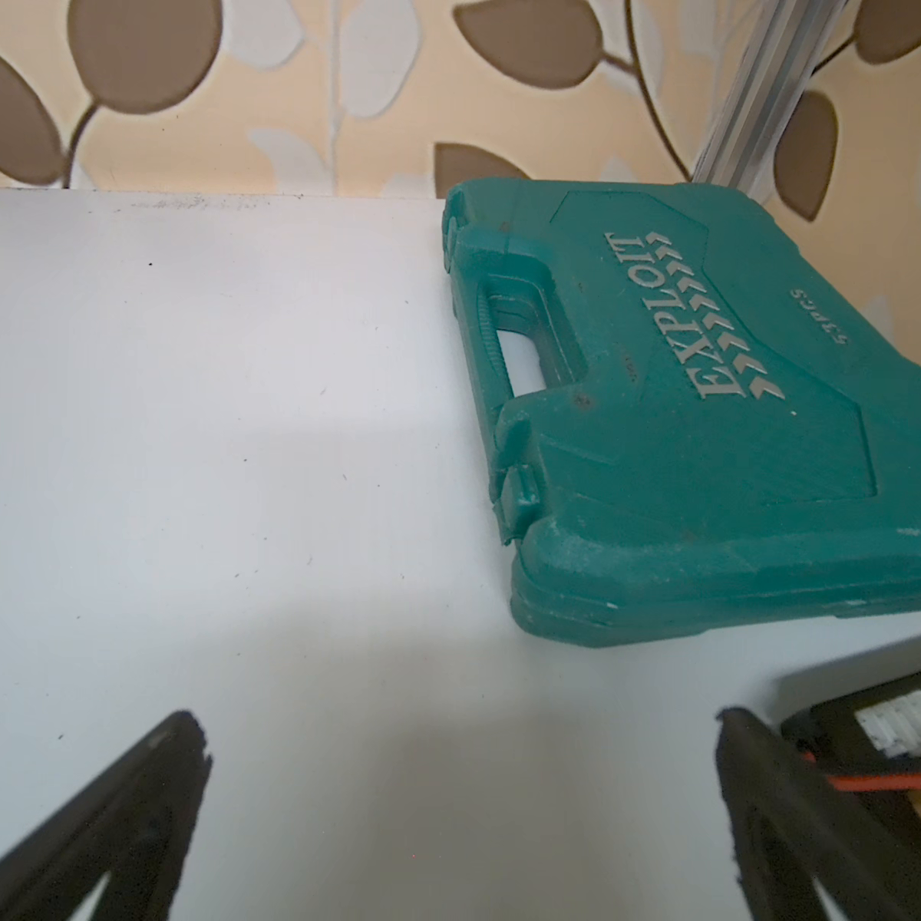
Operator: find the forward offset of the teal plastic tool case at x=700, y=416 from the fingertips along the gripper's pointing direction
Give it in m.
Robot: 0.111 meters from the fingertips.
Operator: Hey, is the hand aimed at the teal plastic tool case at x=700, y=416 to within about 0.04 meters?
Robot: No.
